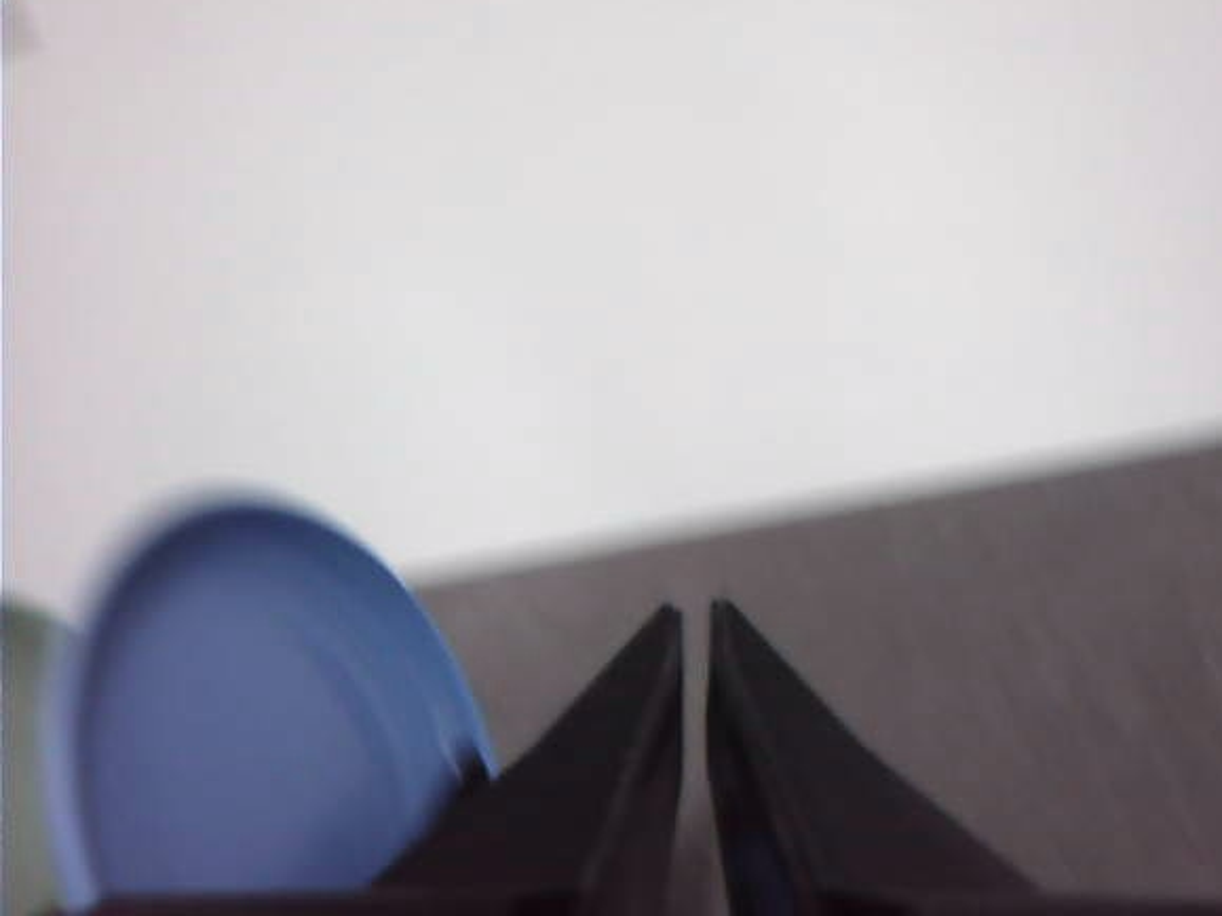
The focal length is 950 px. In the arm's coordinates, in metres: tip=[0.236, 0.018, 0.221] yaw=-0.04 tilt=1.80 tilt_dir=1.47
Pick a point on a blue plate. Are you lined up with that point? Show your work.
Blue plate: at (256, 705)
Going straight down, the gripper lands: below the image
Gap right in the image ≈ -0.172 m
Gap up in the image ≈ 0.199 m
Image right, in the arm's axes = (cos(yaw), sin(yaw)) = (cos(-0.04), sin(-0.04)) = (0.999, -0.040)
Image up, in the arm's axes = (-sin(yaw), cos(yaw)) = (0.040, 0.999)
Move = gap right × image right + gap up × image up = -0.172 × (0.999, -0.040) + 0.199 × (0.040, 0.999) = (-0.164, 0.206) m
Target = tip + move = (0.236, 0.018) + (-0.164, 0.206) = (0.072, 0.224) m
Distance to move = √((-0.164)² + 0.206²) = 0.263 m
Lined up (within 0.02 m)? 0.263 ≥ 0.02, so no
